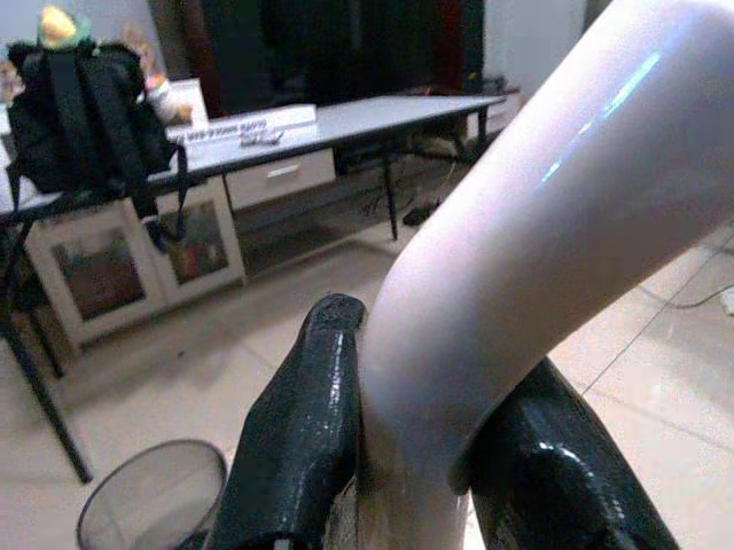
Compare the depth of pixel <326, 389> and pixel <262, 147>. Which is farther? Reply in plain English.
Answer:
Pixel <262, 147> is deeper.
How do pixel <186, 188> and the black backpack at <93, 109> compare, which is closer to the camera? Reply in plain English.
Answer:
The black backpack at <93, 109> is closer to the camera.
distance from camera to pixel <65, 196>? Reply in plain English.
Answer:
The depth is 34.4 in.
Give the depth of pixel <93, 48> relative to the camera. Reply in plain English.
Answer:
About 32.2 in.
If I'm looking through this camera, how far away is pixel <78, 126>? Reply in plain English.
Answer:
Maybe 31.3 in.
Checking: how far is pixel <153, 509> from the black backpack at <93, 109>? Reply in plain English.
Answer:
Approximately 28.7 in.
How far does pixel <78, 126> sit from pixel <262, 147>? Reply in plain English.
Answer:
That's roughly 16.6 in.
Under 10 in from the camera, pixel <153, 509>? (Y/N)
Answer:
N
